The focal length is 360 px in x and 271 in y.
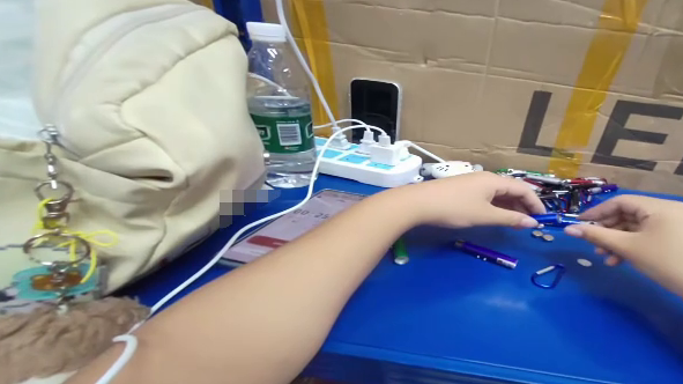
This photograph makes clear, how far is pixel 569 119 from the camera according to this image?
43.2cm

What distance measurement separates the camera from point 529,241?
13.17 inches

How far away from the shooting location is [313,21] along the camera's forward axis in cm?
50.3

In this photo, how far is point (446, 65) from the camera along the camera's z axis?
1.518 ft

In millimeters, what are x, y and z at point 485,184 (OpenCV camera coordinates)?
(119, -8, 287)

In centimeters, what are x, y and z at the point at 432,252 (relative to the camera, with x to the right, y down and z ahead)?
(8.4, 7.5, 32.9)

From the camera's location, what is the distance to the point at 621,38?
351mm

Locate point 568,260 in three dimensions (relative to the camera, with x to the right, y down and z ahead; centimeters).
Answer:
(21.2, 8.8, 29.9)

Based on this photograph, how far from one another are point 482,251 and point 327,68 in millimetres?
393

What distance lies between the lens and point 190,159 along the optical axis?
230 mm

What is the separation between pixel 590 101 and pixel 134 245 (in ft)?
1.645

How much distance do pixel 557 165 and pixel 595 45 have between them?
0.699 ft

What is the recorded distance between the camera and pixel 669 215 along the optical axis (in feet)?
0.653

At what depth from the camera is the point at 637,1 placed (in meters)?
0.322

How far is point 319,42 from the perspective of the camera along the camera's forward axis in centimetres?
51.7
